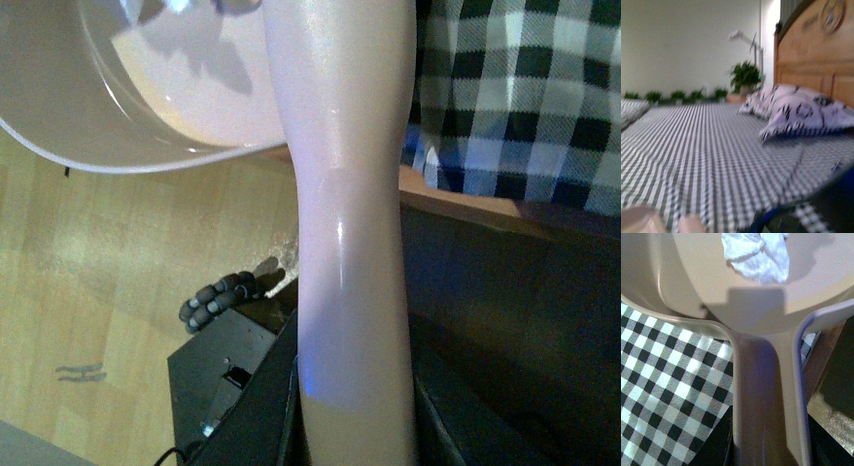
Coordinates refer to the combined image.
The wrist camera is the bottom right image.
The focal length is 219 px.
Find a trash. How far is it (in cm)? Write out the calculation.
Location: (757, 255)
Endpoints: (725, 258), (789, 258)
Apparent size = 789 - 725 = 64 px
Actual size ≈ 5.2 cm
Distance = focal length · actual size / apparent size = 219 · 5.2 / 64 = 17.8 cm
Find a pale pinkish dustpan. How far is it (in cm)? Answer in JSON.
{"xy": [654, 282], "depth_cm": 19.0}
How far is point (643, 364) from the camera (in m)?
0.203
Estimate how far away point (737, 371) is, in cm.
9.1
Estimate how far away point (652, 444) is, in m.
0.181
